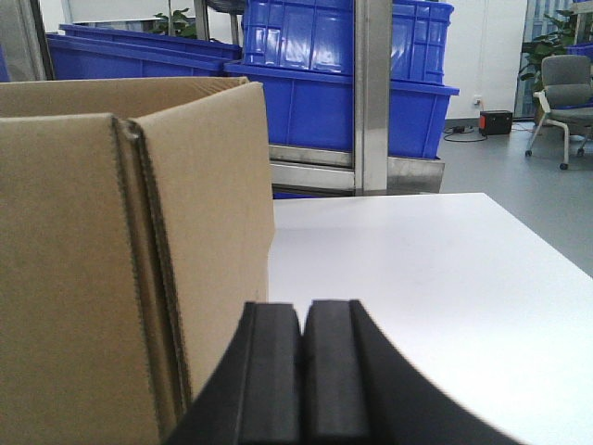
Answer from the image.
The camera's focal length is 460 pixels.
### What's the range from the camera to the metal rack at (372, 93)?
The camera is 0.813 m from the metal rack at (372, 93).

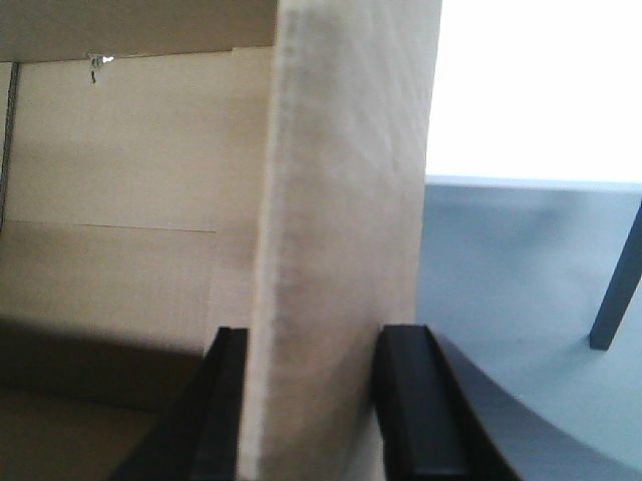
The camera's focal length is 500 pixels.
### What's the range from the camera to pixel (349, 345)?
The camera is 0.090 m from pixel (349, 345).

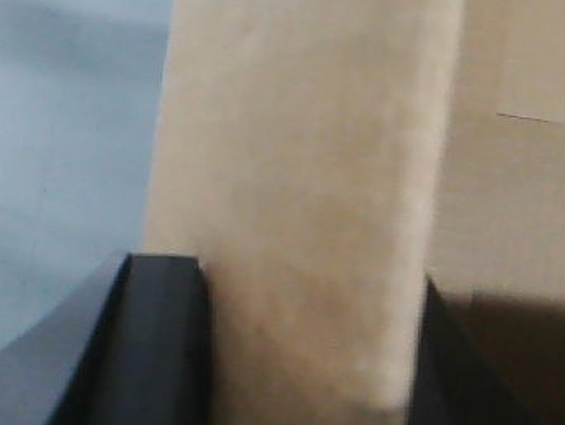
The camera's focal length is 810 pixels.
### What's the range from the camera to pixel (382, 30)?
The camera is 0.074 m from pixel (382, 30).

